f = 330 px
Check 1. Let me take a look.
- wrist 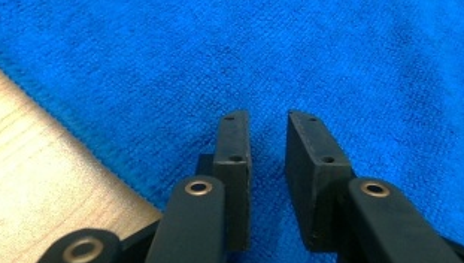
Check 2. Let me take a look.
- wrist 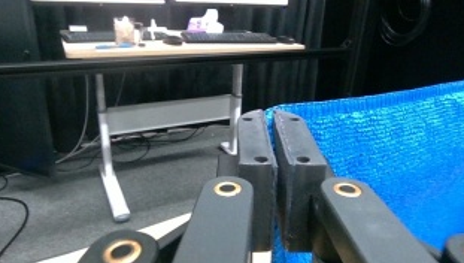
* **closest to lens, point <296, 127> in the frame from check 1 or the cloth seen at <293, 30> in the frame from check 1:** Point <296, 127> in the frame from check 1
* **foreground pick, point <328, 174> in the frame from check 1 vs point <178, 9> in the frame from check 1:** Point <328, 174> in the frame from check 1
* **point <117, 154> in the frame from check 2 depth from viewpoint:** 1929 mm
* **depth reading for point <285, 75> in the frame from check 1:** 126 mm
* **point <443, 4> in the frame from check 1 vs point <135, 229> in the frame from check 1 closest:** Point <135, 229> in the frame from check 1
